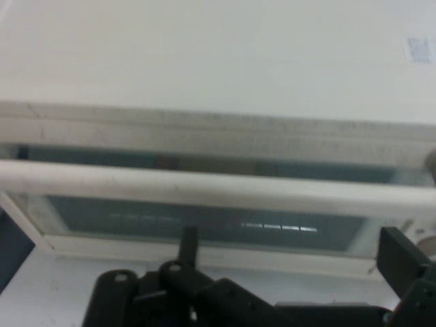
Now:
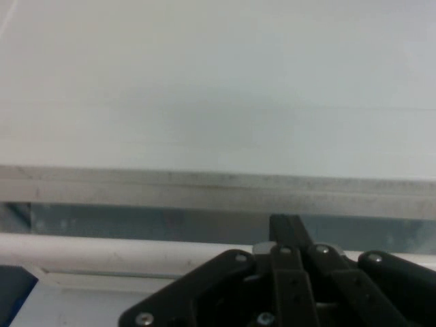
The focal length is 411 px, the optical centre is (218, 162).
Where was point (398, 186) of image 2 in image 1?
[361, 128]
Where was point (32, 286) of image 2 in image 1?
[29, 252]
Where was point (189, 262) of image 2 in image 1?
[176, 188]
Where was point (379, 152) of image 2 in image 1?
[346, 99]
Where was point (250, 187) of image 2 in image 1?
[232, 128]
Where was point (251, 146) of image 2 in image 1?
[235, 92]
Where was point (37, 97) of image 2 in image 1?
[46, 49]
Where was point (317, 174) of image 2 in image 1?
[290, 115]
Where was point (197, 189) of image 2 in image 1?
[186, 130]
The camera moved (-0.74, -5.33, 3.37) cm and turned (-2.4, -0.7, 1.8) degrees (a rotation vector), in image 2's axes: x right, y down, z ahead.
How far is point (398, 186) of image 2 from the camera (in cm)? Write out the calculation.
In image 1: (361, 128)
Lens distortion: small
Corrected for the turn = (361, 128) rotated by (2.4, 0.7, -1.8) degrees = (366, 106)
Shift in y = 106 − 186 = -80 px
Pixels from centre = 106 − 162 = -56 px
Depth = (focal length × move down − pixels from centre × move ahead) / shift = (411 × (-5.33) − (-56) × 3.37) / (-80) = (-2190.63 − (-188.72)) / (-80) = -2001.91 / (-80) = 25.0 cm
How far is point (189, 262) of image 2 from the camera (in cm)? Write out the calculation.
In image 1: (176, 188)
Lens distortion: small
Corrected for the turn = (176, 188) rotated by (2.4, 0.7, -1.8) degrees = (182, 172)
Shift in y = 172 − 262 = -90 px
Pixels from centre = 172 − 162 = 10 px
Depth = (focal length × move down − pixels from centre × move ahead) / shift = (411 × (-5.33) − 10 × 3.37) / (-90) = (-2190.63 − 33.7) / (-90) = -2224.33 / (-90) = 24.7 cm
